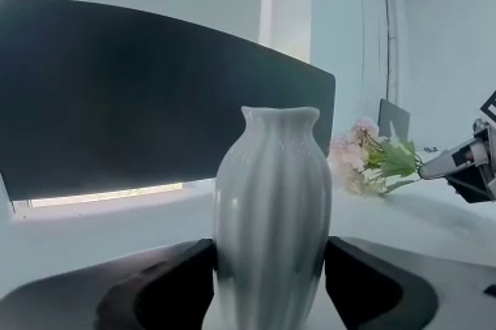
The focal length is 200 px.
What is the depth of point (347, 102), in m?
0.774
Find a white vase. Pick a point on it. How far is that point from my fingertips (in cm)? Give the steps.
Where the fingertips would meet: at (281, 235), depth ≈ 11.0 cm
White vase: at (274, 179), depth ≈ 6.9 cm
Forward = object depth - fingertip depth = 6.9 - 11.0 = -4.1 cm
Right of the fingertips ≈ -0.6 cm
Down from the fingertips ≈ -4.1 cm
Distance = sqrt(forward^2 + right^2 + down^2) = sqrt((-4.1)^2 + (-0.6)^2 + (-4.1)^2) = 5.8 cm
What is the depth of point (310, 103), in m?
0.445
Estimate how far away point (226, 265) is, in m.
0.073
